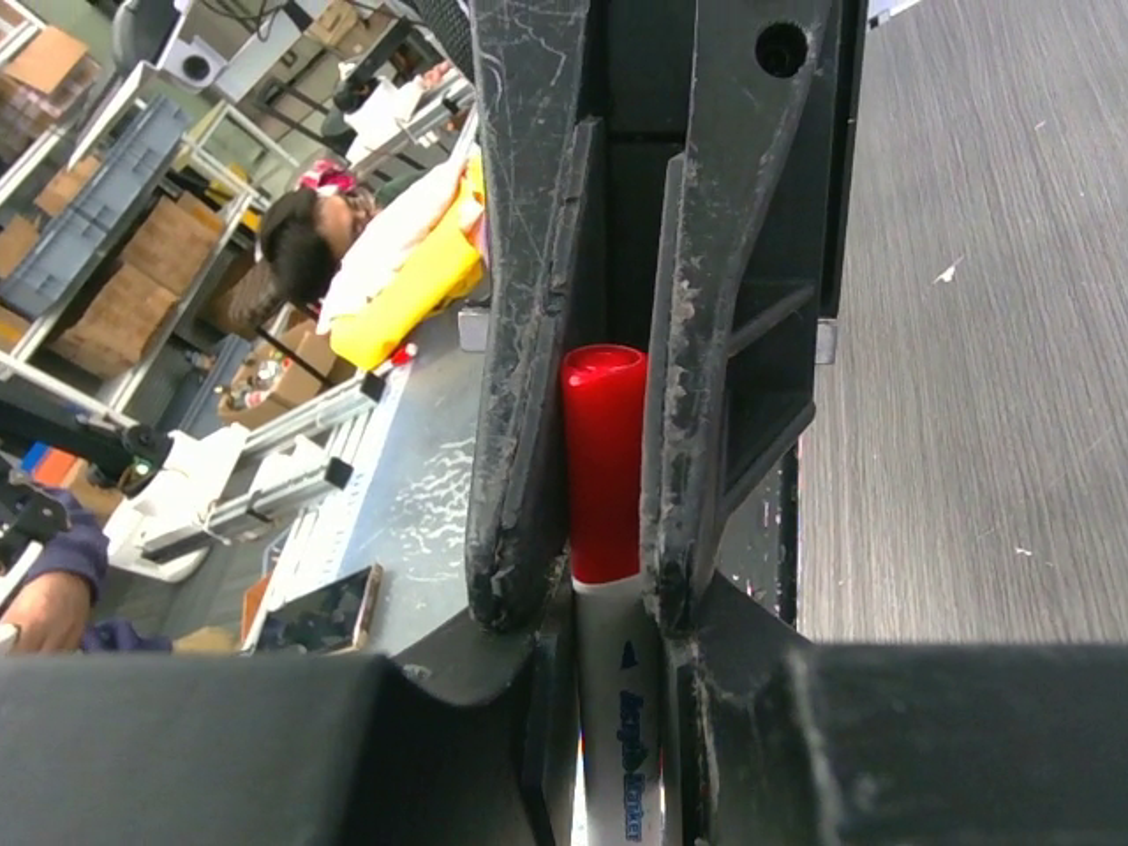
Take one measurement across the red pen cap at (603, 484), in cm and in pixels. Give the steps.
Physical size: about 3.3 cm
Opposite edges: (603, 346), (603, 582)
Size in pixels = 582 - 346 = 236 px
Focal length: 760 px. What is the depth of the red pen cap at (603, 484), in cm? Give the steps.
Depth = focal length * physical size / size in pixels = 760 * 3.3 / 236 = 10.6 cm
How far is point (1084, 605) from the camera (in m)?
0.32
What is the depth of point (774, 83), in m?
0.10
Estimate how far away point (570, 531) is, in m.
0.11
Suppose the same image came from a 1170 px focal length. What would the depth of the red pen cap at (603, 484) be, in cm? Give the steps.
Depth = focal length * physical size / size in pixels = 1170 * 3.3 / 236 = 16.4 cm
